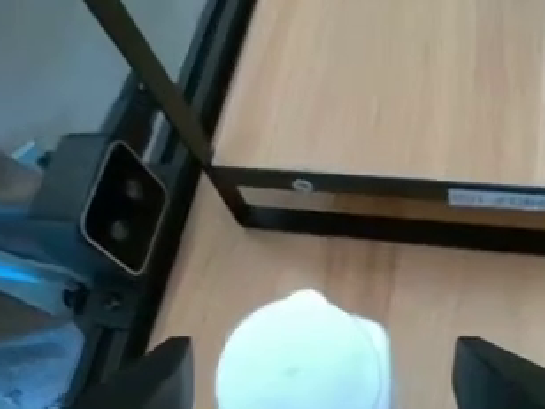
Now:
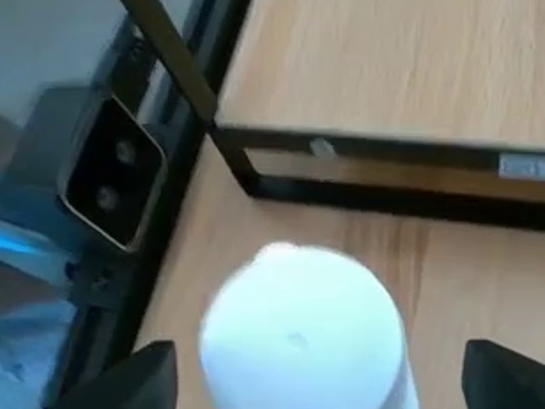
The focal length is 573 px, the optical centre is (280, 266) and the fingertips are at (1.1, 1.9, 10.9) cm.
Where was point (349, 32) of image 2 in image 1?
[322, 86]
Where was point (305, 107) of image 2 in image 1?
[286, 149]
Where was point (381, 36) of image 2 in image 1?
[349, 89]
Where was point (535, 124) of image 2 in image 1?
[475, 163]
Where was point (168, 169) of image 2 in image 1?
[170, 203]
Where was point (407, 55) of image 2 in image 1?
[371, 106]
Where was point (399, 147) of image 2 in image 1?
[367, 181]
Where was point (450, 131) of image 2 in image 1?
[407, 169]
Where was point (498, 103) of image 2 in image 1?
[445, 146]
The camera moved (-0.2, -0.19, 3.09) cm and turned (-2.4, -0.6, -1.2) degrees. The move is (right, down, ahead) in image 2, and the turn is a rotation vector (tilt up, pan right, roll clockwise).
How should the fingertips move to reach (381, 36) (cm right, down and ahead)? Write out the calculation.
Same point in image 1: (349, 89)
Lens distortion: small
With the camera's turn undone = (349, 89) rotated by (2.4, 0.6, 1.2) degrees = (360, 64)
Parallax in y = 64 - 36 = 28 px
Pixels from centre = 64 - 266 = -202 px
Depth = (focal length * move down - pixels from centre * move ahead) / parallax = (573 * (-0.19) - (-202) * 3.09) / 28 = (-108.87 - (-624.18)) / 28 = 515.31 / 28 = 18.4 cm
Right of the camera = (x - centre x) * depth / focal length = (381 - 280) * 18.4 / 573 = 3.2 cm
Down from the camera = (y - centre y) * depth / focal length = (36 - 266) * 18.4 / 573 = -7.4 cm
Offset = (right, down, depth) - fingertips = (3.2, -7.4, 18.4) - (1.1, 1.9, 10.9) = (2.1, -9.3, 7.5) cm
Would closing now pinch that exact spot? no
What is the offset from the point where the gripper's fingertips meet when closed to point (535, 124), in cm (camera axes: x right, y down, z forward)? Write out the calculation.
Same point in image 1: (475, 163)
Lens distortion: small
With the camera's turn undone = (475, 163) rotated by (2.4, 0.6, 1.2) degrees = (486, 142)
Parallax in x = 486 - 535 = -49 px
Pixels from centre = 486 - 280 = 206 px
Depth = (focal length * move right - pixels from centre * move ahead) / parallax = (573 * (-0.2) - 206 * 3.09) / (-49) = (-114.6 - 636.54) / (-49) = -751.14 / (-49) = 15.3 cm
Right of the camera = (x - centre x) * depth / focal length = (535 - 280) * 15.3 / 573 = 6.8 cm
Down from the camera = (y - centre y) * depth / focal length = (124 - 266) * 15.3 / 573 = -3.8 cm
Offset = (right, down, depth) - fingertips = (6.8, -3.8, 15.3) - (1.1, 1.9, 10.9) = (5.7, -5.7, 4.4) cm
Would closing now pinch that exact spot? no
